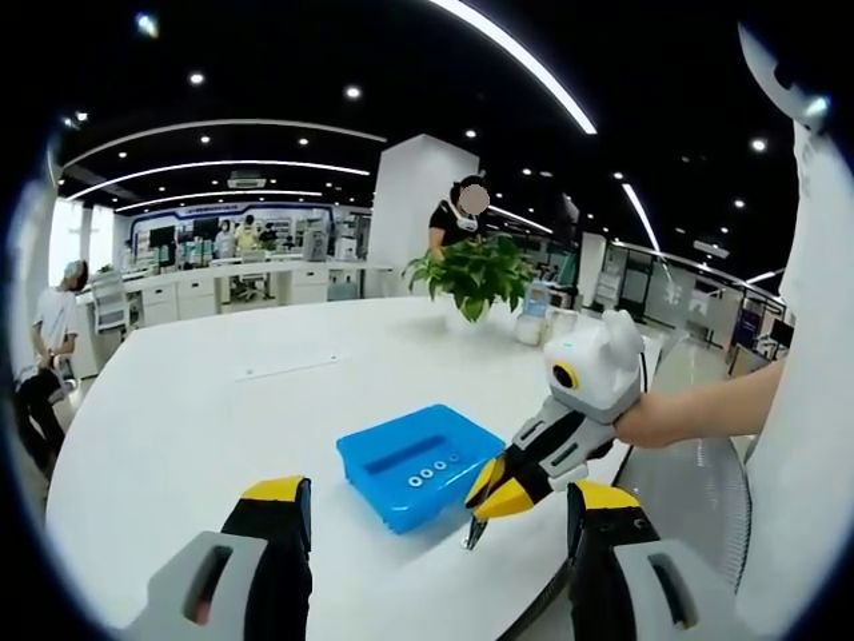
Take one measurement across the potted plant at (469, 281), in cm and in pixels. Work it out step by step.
Real span: about 33.0 cm
Endpoints: (429, 294), (527, 263)
Span in the image = sqrt((527 - 429)^2 + (294 - 263)^2) = 103 px
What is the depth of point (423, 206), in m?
3.024
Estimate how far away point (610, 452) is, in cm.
39.3
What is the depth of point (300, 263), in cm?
263.5
